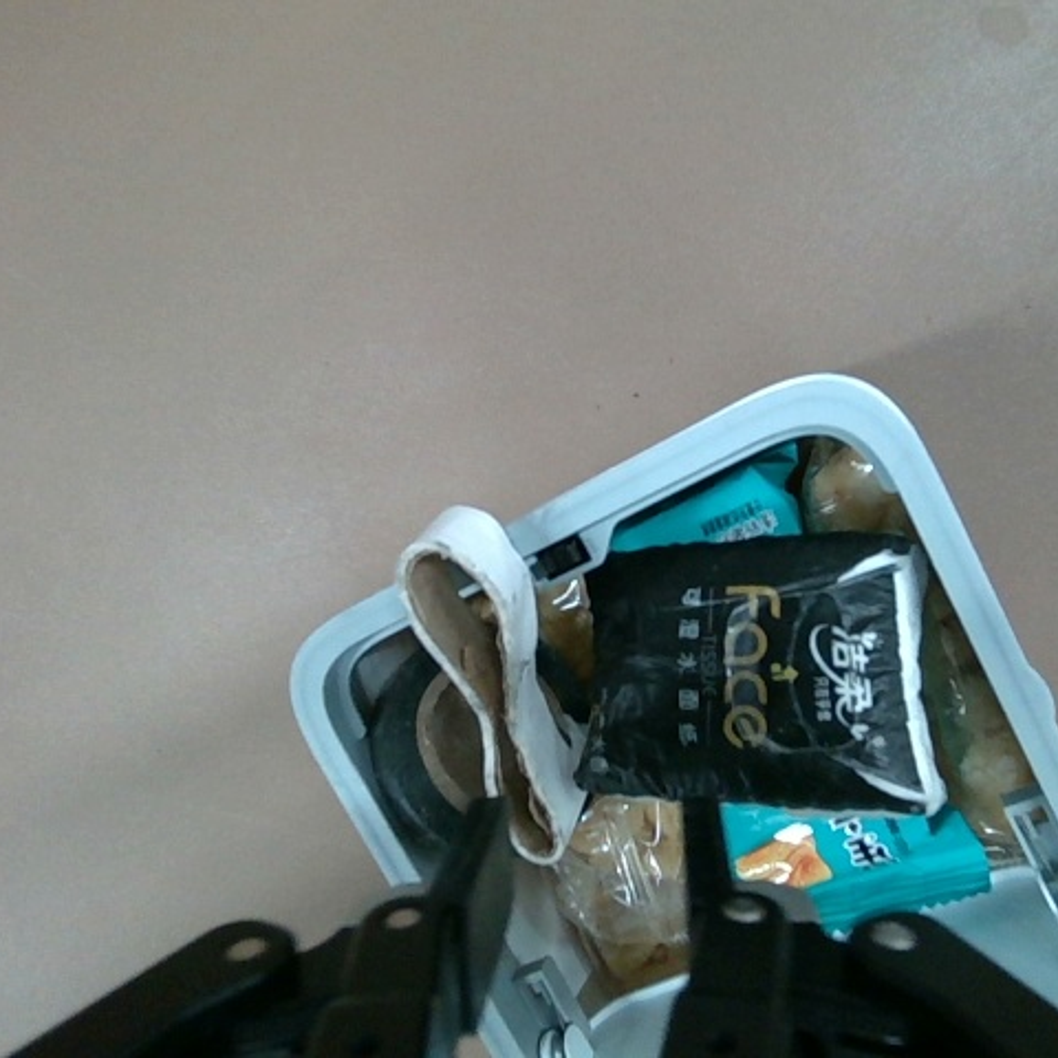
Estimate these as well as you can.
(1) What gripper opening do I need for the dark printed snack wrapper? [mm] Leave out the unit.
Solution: 65
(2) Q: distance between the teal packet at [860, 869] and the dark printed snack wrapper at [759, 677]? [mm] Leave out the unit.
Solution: 58
